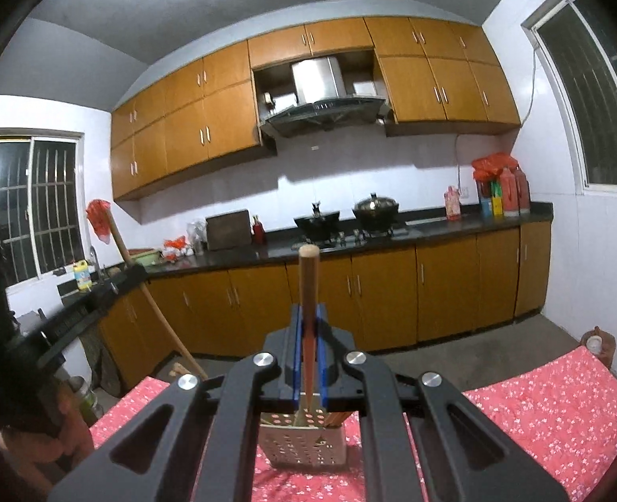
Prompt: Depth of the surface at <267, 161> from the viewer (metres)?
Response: Around 1.888 metres.

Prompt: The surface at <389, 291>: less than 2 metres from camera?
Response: Yes.

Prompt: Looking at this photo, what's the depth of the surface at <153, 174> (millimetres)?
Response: Around 1662 millimetres.

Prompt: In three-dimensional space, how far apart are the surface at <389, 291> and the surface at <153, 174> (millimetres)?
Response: Around 1986 millimetres.

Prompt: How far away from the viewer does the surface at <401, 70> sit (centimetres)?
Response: Around 125.5 centimetres.

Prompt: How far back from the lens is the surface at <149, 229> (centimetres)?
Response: Around 218.3 centimetres.

